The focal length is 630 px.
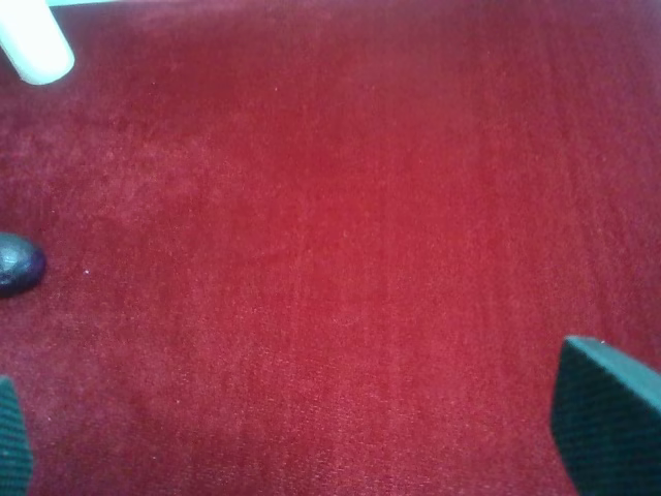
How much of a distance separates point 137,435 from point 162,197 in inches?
7.03

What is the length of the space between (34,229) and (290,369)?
221mm

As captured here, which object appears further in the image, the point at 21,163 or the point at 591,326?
the point at 21,163

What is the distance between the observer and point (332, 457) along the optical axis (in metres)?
0.362

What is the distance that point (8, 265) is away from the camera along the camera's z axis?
0.408m

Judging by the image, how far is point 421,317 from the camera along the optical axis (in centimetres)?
40.6

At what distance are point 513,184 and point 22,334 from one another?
35.1 centimetres

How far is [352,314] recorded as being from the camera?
1.347 feet

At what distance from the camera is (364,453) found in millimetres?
362

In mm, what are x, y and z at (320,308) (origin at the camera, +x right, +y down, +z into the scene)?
(-11, 31, 414)

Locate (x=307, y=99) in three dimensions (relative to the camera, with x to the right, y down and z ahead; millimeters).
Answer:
(-24, -132, 520)

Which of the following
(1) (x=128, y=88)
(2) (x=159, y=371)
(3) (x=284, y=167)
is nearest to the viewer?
(2) (x=159, y=371)

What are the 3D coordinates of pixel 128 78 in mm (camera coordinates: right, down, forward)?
(-178, -156, 546)

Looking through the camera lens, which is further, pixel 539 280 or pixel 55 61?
pixel 55 61

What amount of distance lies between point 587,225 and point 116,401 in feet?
1.077

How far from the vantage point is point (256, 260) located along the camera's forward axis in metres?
0.437

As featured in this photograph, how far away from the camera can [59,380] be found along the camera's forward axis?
0.396m

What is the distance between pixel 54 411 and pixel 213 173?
20.0 cm

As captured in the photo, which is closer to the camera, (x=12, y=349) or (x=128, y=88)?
(x=12, y=349)

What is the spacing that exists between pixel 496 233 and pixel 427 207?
5.2cm

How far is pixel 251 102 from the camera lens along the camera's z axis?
52.2cm

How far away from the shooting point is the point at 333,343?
40.0 cm

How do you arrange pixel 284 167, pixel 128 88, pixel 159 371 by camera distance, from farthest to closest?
pixel 128 88 > pixel 284 167 > pixel 159 371
